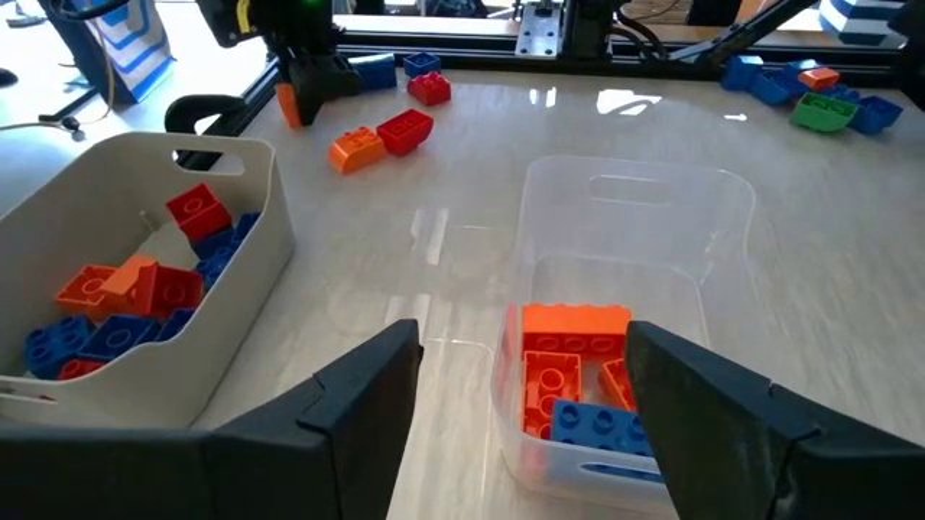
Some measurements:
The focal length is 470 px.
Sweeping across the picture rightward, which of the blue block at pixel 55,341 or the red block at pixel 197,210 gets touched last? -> The red block.
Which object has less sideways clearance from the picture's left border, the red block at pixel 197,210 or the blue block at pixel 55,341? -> The blue block.
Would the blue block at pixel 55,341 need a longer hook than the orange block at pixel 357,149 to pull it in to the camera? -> No.
